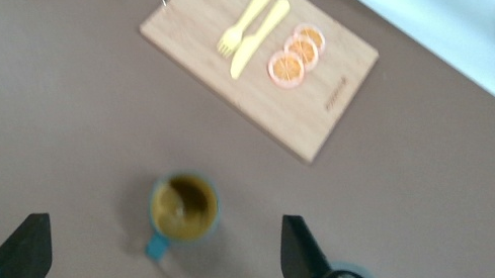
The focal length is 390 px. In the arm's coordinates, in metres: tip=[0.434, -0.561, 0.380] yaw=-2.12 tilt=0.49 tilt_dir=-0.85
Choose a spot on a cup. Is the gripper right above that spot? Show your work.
Cup: at (183, 200)
Where the gripper would land: (138, 243)
Gap right in the image ≈ 0.057 m
Gap up in the image ≈ 0.054 m
Image right, in the arm's axes = (cos(yaw), sin(yaw)) = (cos(-2.12), sin(-2.12)) = (-0.522, -0.853)
Image up, in the arm's axes = (-sin(yaw), cos(yaw)) = (0.853, -0.522)
Move = gap right × image right + gap up × image up = 0.057 × (-0.522, -0.853) + 0.054 × (0.853, -0.522) = (0.016, -0.077) m
New position = tip + move = (0.434, -0.561) + (0.016, -0.077) = (0.450, -0.638) m
Length of the move = √(0.016² + (-0.077)²) = 0.079 m
Lined up (within 0.02 m)? 0.079 ≥ 0.02, so no
